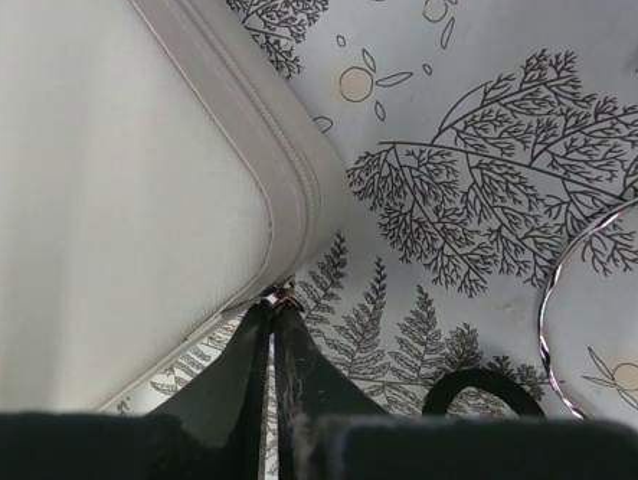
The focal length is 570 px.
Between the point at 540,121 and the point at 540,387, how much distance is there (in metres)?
0.064

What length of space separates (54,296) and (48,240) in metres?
0.014

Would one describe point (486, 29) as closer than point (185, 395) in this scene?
No

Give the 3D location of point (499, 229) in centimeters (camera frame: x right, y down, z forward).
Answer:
(4.3, -0.2, 14.0)

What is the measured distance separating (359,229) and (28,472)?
12.6cm

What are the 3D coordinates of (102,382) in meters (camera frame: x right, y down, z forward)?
(-0.052, 0.034, 0.131)

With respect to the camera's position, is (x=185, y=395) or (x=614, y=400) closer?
(x=185, y=395)

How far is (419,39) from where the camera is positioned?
140mm

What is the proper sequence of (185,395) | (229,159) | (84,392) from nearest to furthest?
(185,395) → (229,159) → (84,392)

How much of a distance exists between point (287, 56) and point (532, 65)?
62mm

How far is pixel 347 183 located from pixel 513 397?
0.068 metres

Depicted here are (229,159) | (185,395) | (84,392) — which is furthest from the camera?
(84,392)

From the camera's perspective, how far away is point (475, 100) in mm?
137

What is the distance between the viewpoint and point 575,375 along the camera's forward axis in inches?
5.45

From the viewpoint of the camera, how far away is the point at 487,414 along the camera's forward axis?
14.8cm

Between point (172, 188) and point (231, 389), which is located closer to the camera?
point (231, 389)

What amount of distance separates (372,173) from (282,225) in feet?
0.146

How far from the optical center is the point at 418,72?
14.1 centimetres

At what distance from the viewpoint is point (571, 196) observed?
0.435ft

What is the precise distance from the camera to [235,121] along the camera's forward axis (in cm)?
11.3

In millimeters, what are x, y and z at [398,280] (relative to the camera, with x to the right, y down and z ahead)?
(21, 11, 151)

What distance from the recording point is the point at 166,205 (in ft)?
0.379

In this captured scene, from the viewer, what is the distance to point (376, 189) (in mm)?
150
